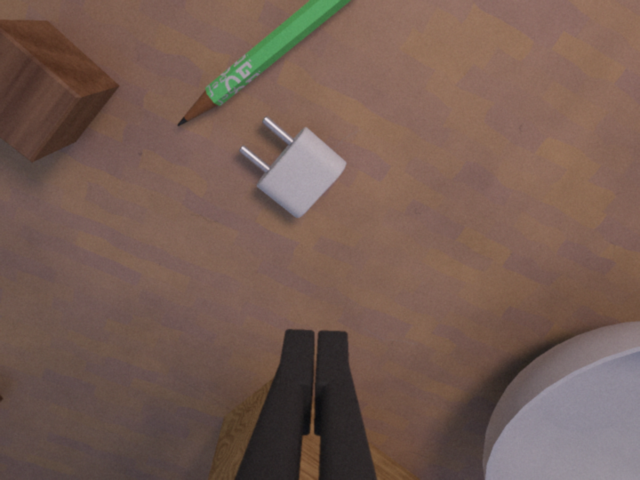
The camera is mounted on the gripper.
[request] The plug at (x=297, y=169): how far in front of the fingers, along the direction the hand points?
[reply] 10.3 centimetres.
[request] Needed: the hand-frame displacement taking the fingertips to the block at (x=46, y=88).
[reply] 11.3 centimetres to the left, 7.0 centimetres up, 7.6 centimetres forward.
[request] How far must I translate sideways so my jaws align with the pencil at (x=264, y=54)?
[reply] 2.8 centimetres to the left.
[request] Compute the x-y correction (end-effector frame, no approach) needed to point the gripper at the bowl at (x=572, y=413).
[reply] 17.4 centimetres to the right, 14.9 centimetres down.
